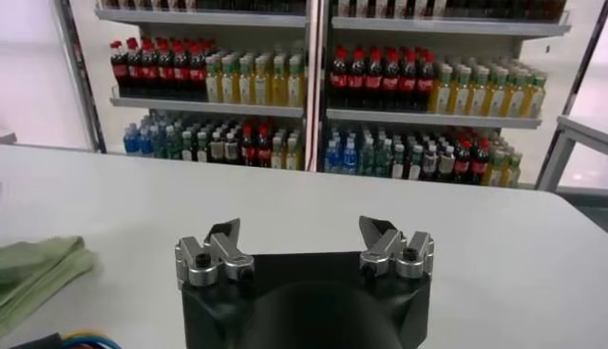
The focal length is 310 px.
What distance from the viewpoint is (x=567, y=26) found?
3.738 ft

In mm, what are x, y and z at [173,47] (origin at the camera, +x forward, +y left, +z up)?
(1360, 590, 564)

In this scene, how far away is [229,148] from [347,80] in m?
0.62

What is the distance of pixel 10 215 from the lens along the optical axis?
426 millimetres

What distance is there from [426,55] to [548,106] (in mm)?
590

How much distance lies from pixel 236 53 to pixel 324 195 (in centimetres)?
119.0

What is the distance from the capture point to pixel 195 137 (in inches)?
60.06

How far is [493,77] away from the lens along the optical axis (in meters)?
1.23

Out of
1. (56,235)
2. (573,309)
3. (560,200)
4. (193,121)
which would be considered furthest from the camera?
(193,121)

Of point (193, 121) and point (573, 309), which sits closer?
point (573, 309)

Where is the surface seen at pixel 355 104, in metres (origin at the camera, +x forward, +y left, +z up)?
(1.351, -0.210, 0.309)

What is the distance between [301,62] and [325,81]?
6.46 inches

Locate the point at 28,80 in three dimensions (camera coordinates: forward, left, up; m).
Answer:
(2.066, 1.864, 0.641)

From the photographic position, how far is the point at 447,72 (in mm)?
1246

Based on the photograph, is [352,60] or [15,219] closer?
[15,219]

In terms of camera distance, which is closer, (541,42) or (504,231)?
(504,231)

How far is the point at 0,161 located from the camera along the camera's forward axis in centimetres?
56.9

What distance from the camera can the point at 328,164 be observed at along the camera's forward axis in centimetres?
143.2

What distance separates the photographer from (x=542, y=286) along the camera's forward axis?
35.0 centimetres

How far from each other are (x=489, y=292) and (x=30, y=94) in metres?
2.82

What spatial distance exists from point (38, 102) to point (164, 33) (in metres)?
1.27

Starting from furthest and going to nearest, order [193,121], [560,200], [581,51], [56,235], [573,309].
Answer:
[193,121]
[581,51]
[560,200]
[56,235]
[573,309]

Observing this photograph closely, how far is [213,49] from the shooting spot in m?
1.49
